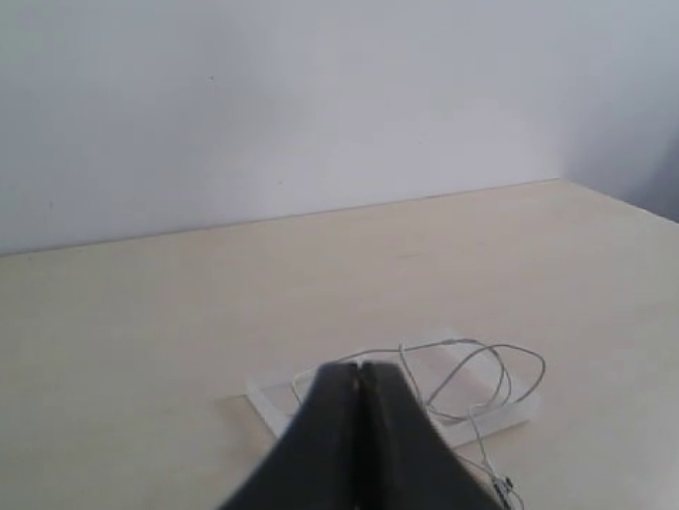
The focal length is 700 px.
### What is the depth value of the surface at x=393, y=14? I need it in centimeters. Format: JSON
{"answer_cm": 79}

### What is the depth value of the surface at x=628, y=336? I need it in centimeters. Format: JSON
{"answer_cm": 64}

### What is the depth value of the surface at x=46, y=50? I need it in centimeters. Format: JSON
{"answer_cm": 60}

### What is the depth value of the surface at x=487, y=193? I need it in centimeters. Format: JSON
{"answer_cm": 99}

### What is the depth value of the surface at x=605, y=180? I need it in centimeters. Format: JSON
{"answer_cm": 120}

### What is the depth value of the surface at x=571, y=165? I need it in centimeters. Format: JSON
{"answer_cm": 112}

